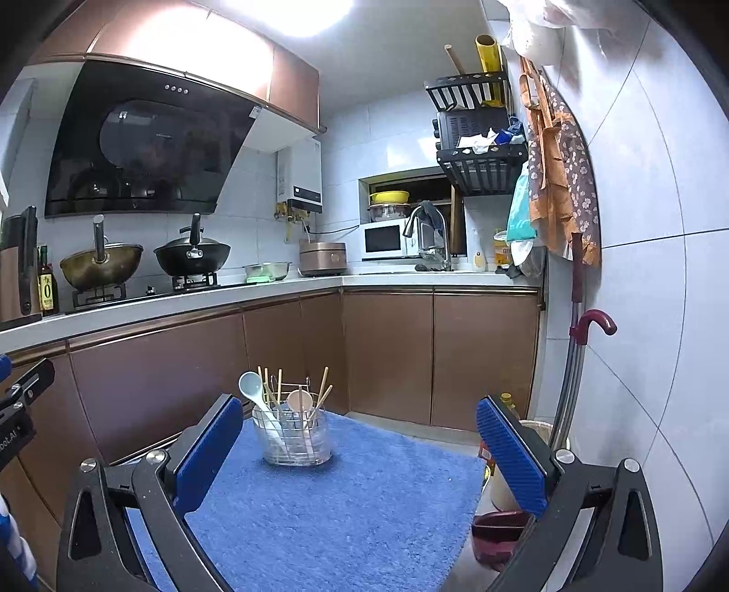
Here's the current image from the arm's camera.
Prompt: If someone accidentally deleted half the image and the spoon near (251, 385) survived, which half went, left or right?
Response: right

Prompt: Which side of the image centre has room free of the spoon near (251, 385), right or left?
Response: right

